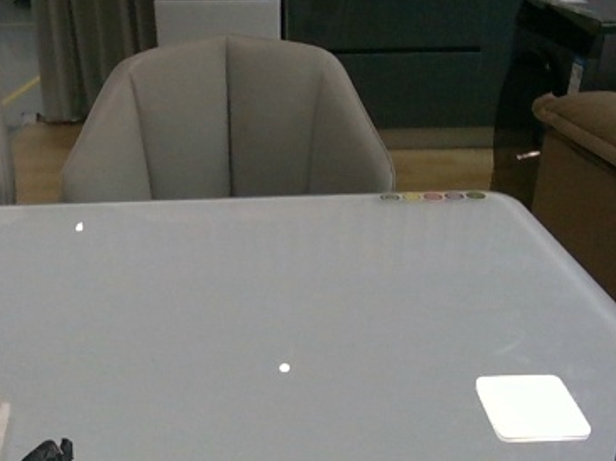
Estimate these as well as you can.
Of the spot at (320, 278) and the spot at (344, 90), the lower depth value goes to the spot at (320, 278).
Out of the spot at (403, 345) and the spot at (263, 244), closest to the camera is the spot at (403, 345).
The camera is separated from the spot at (554, 123) by 171.4 centimeters.
The spot at (379, 396) has a depth from the camera of 52.9 centimeters.
A string stretched from the spot at (335, 234) to the spot at (403, 345) would measure 24.1 centimeters.
The spot at (335, 234) has a depth from the camera of 81.1 centimeters.
Measured in 3D, the distance from the spot at (379, 396) to the spot at (263, 244) is 30.1 centimeters.
